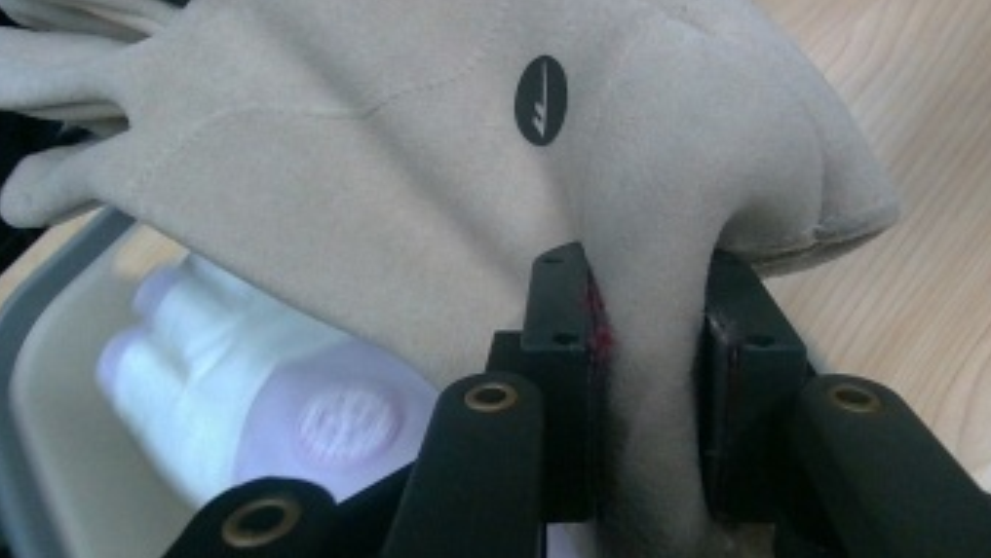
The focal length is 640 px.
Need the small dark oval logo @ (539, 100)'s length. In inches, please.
0.6 inches

